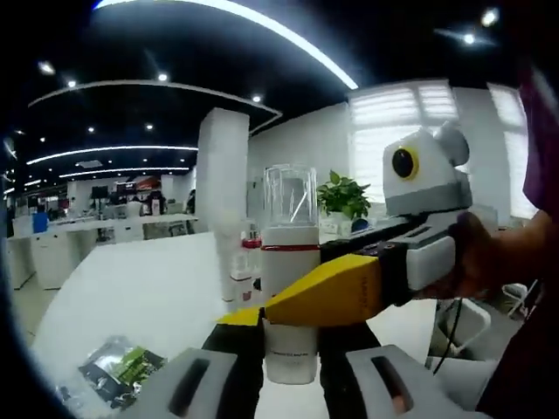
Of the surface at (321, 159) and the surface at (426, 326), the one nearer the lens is the surface at (426, 326).
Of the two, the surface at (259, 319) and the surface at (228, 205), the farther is the surface at (228, 205).
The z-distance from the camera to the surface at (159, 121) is 2.77 meters.
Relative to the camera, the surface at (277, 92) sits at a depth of 2.49 meters.
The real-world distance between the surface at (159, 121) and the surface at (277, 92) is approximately 2.54 meters.
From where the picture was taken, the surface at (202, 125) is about 2.81 meters away.
